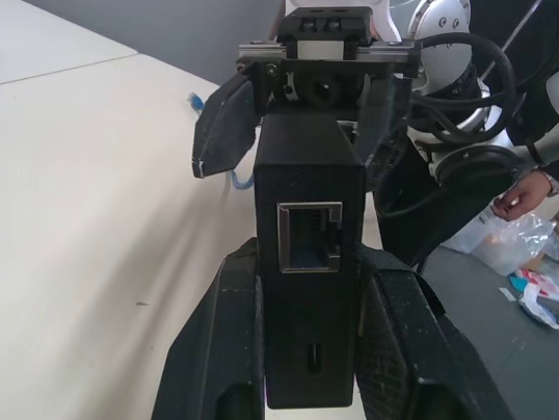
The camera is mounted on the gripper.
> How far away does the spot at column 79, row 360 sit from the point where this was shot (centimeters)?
about 17.3 cm
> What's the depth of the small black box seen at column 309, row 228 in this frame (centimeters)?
about 8.0 cm
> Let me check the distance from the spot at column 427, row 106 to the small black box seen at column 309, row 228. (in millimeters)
about 242 mm
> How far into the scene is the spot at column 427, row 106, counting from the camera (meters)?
about 0.289 m
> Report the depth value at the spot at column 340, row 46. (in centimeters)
about 16.5 cm
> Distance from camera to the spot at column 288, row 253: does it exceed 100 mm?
no
